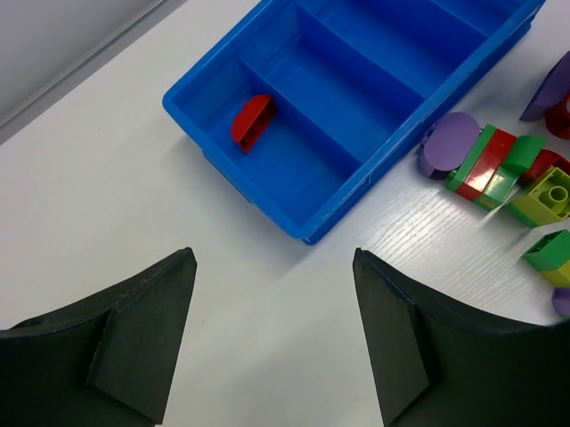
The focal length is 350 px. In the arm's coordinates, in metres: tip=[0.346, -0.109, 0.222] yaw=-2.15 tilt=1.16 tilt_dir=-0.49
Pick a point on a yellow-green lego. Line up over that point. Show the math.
Yellow-green lego: at (545, 202)
Where the gripper would land: (324, 289)
Offset right in the picture ≈ 0.190 m
Offset up in the picture ≈ 0.062 m
Picture right, in the arm's axes = (cos(yaw), sin(yaw)) = (cos(-2.15), sin(-2.15)) = (-0.547, -0.837)
Picture up, in the arm's axes = (-sin(yaw), cos(yaw)) = (0.837, -0.547)
Move = offset right * picture right + offset up * picture up = 0.190 * (-0.547, -0.837) + 0.062 * (0.837, -0.547) = (-0.052, -0.193) m
Goal = tip + move = (0.346, -0.109) + (-0.052, -0.193) = (0.294, -0.302) m
Length of the move = sqrt((-0.052)^2 + (-0.193)^2) = 0.200 m
Lined up before moving (within 0.02 m)? 0.200 >= 0.02, so no
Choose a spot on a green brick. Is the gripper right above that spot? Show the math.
Green brick: at (503, 181)
Where the gripper would land: (324, 289)
Offset right in the picture ≈ 0.169 m
Offset up in the picture ≈ 0.089 m
Picture right, in the arm's axes = (cos(yaw), sin(yaw)) = (cos(-2.15), sin(-2.15)) = (-0.547, -0.837)
Picture up, in the arm's axes = (-sin(yaw), cos(yaw)) = (0.837, -0.547)
Move = offset right * picture right + offset up * picture up = 0.169 * (-0.547, -0.837) + 0.089 * (0.837, -0.547) = (-0.018, -0.190) m
Goal = tip + move = (0.346, -0.109) + (-0.018, -0.190) = (0.328, -0.299) m
Length of the move = sqrt((-0.018)^2 + (-0.190)^2) = 0.191 m
Lined up (within 0.02 m)? 0.191 >= 0.02, so no
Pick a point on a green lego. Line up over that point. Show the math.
Green lego: at (456, 178)
Where the gripper would land: (324, 289)
Offset right in the picture ≈ 0.130 m
Offset up in the picture ≈ 0.096 m
Picture right, in the arm's axes = (cos(yaw), sin(yaw)) = (cos(-2.15), sin(-2.15)) = (-0.547, -0.837)
Picture up, in the arm's axes = (-sin(yaw), cos(yaw)) = (0.837, -0.547)
Move = offset right * picture right + offset up * picture up = 0.130 * (-0.547, -0.837) + 0.096 * (0.837, -0.547) = (0.009, -0.161) m
Goal = tip + move = (0.346, -0.109) + (0.009, -0.161) = (0.355, -0.270) m
Length of the move = sqrt(0.009^2 + (-0.161)^2) = 0.161 m
Lined up before moving (within 0.02 m)? 0.161 >= 0.02, so no
